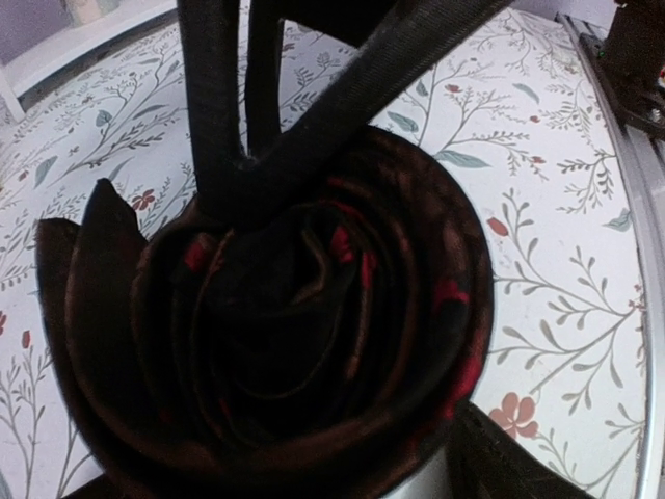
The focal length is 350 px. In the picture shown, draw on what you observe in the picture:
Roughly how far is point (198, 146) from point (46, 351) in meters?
0.122

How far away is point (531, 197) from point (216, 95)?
146mm

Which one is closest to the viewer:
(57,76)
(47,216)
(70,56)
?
(47,216)

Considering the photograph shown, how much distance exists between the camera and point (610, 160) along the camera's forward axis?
0.165 metres

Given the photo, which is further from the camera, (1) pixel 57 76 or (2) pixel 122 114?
(1) pixel 57 76

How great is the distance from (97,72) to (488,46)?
386mm

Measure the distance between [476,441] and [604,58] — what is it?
0.353 m

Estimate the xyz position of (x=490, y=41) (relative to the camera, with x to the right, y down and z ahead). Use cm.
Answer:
(14.9, -18.8, 26.8)

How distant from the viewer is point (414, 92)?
20.7 centimetres

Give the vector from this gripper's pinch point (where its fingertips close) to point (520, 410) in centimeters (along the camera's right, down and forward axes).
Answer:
(6.2, 0.2, 0.2)

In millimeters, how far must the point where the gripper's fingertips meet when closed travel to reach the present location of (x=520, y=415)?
62

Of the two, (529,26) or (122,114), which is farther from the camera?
(529,26)

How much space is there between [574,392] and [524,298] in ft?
0.133

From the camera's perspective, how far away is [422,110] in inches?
7.60

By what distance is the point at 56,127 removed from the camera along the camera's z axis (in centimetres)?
22.5

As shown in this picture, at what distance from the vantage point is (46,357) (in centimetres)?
11.2

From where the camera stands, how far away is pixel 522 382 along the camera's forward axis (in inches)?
3.98

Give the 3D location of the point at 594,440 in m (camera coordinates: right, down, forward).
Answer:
(0.090, 0.067, 0.084)

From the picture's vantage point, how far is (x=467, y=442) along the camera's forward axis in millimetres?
82

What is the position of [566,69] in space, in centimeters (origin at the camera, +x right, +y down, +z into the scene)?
(21.1, -15.6, 24.0)

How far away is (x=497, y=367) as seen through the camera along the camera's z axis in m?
0.105

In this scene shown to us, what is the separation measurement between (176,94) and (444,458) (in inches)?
10.43

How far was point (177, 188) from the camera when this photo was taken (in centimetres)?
16.4

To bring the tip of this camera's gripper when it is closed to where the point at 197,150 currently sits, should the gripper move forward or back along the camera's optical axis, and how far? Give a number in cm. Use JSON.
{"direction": "back", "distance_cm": 2.3}

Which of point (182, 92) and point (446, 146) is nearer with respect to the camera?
point (446, 146)

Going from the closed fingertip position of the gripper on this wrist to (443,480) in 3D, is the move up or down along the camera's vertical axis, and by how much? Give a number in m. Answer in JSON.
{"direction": "down", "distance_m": 0.018}

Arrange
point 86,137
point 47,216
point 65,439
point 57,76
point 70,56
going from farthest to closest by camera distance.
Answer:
point 57,76 → point 70,56 → point 86,137 → point 47,216 → point 65,439
